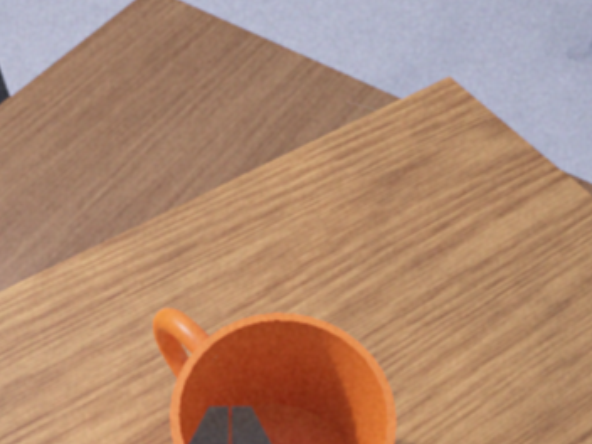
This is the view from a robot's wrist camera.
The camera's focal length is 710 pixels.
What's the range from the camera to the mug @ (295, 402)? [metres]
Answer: 0.323
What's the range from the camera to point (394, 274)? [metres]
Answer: 0.381
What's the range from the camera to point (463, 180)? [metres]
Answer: 0.426
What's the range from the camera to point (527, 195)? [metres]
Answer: 0.421
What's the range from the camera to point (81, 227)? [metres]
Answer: 0.390
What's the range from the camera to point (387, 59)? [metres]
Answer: 1.847
